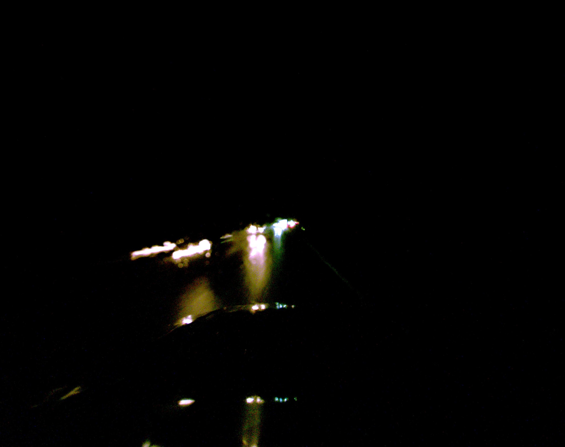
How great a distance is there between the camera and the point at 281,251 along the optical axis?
37.0 ft

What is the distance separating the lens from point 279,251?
11.5 metres

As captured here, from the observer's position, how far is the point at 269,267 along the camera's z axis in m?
7.41

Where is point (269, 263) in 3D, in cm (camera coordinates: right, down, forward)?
(-64, 154, 808)

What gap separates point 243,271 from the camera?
6765 millimetres

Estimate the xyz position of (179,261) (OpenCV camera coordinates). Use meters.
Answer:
(-3.93, 1.42, 7.79)

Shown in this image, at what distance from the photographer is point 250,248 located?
494 inches

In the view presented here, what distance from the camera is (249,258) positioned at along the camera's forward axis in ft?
29.9

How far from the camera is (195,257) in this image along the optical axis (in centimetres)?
796

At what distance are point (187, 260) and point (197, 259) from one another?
0.37m

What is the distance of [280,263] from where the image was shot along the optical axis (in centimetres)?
806

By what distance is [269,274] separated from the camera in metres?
6.54

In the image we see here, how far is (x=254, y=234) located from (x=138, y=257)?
1978 centimetres

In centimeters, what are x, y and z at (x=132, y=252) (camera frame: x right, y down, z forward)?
(-834, 163, 1144)
